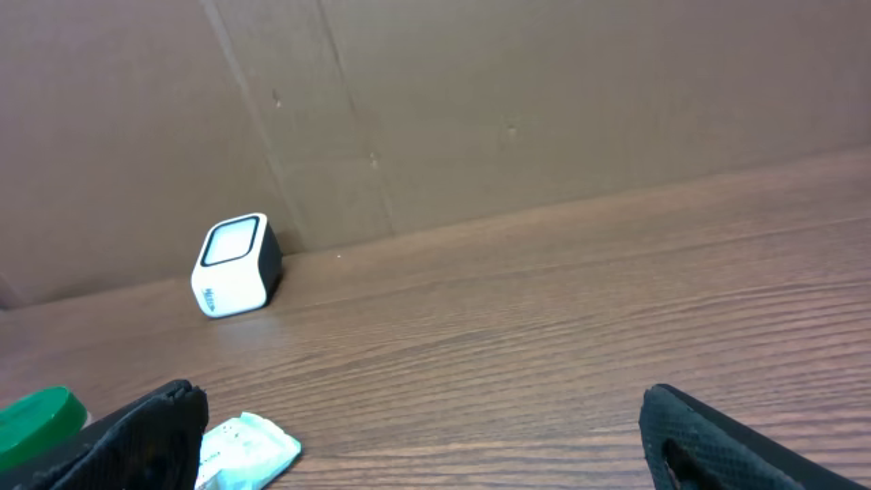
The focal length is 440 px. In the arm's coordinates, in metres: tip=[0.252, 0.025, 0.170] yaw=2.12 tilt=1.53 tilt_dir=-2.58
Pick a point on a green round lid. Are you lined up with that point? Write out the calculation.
Green round lid: at (46, 415)
Spot straight below the gripper: below the image
Error right in the image ≈ -0.312 m
Error up in the image ≈ 0.152 m
Image right, in the arm's axes = (cos(yaw), sin(yaw)) = (cos(2.12), sin(2.12)) = (-0.522, 0.853)
Image up, in the arm's axes = (-sin(yaw), cos(yaw)) = (-0.853, -0.522)
Move = error right × image right + error up × image up = -0.312 × (-0.522, 0.853) + 0.152 × (-0.853, -0.522) = (0.033, -0.345) m
New position = tip + move = (0.252, 0.025) + (0.033, -0.345) = (0.285, -0.320) m
Distance to move = √(0.033² + (-0.345)²) = 0.347 m
Lined up (within 0.02 m)? 0.347 ≥ 0.02, so no
